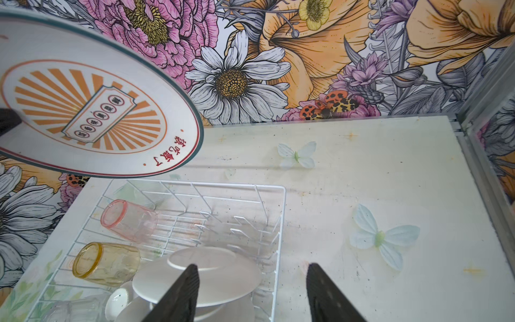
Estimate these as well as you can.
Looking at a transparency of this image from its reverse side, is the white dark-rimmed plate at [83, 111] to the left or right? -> right
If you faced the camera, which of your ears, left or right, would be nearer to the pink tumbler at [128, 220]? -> right
